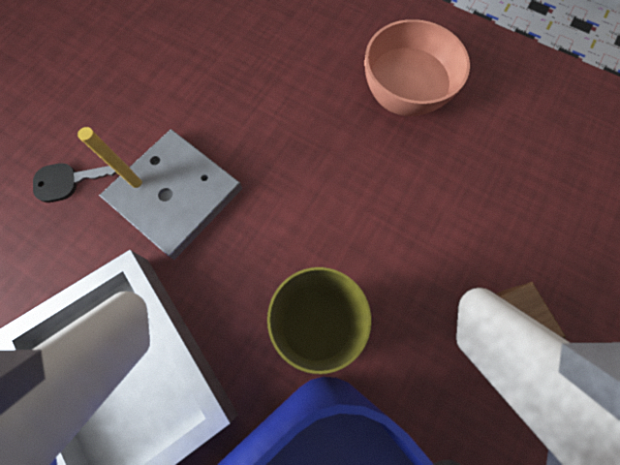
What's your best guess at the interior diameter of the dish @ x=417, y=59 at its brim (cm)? Approx. 6.3 centimeters
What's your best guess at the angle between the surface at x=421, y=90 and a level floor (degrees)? Approx. 0 deg
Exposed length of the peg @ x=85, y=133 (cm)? Approx. 5.3 centimeters
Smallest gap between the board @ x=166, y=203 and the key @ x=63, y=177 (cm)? Approx. 0.9 centimeters
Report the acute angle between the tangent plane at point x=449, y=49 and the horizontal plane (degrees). Approx. 76 deg
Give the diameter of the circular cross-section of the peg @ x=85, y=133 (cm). Approx. 0.7 centimeters
